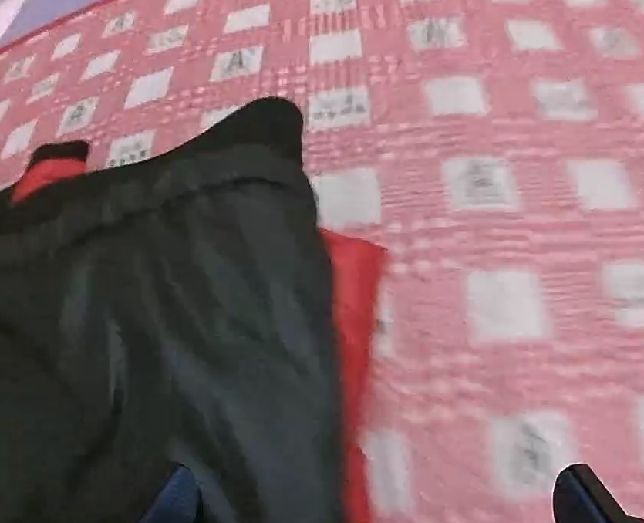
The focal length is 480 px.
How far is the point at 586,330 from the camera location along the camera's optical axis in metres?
0.203

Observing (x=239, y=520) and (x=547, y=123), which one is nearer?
(x=239, y=520)

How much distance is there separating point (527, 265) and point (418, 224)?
60 mm

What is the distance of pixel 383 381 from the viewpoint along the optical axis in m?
0.211

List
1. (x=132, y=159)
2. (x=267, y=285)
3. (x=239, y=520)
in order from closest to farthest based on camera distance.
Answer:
1. (x=239, y=520)
2. (x=267, y=285)
3. (x=132, y=159)

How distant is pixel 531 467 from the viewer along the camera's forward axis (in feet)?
0.586

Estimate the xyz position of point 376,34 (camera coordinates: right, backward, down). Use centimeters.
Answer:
(3.6, -32.4, -17.1)

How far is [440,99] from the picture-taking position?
0.283m

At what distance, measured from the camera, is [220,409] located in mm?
161

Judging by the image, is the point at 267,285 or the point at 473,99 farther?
the point at 473,99

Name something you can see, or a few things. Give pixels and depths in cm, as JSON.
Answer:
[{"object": "blanket", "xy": [625, 244], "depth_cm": 21.9}, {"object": "garment", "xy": [85, 352], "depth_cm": 17.6}]

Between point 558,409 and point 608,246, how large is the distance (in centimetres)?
9.6

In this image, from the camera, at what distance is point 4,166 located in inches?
13.60

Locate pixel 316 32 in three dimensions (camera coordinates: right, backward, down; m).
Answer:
(-0.009, -0.336, -0.177)

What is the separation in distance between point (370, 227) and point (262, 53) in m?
0.179

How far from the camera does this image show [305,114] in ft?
0.974

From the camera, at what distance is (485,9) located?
1.065ft

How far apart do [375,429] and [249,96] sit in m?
0.232
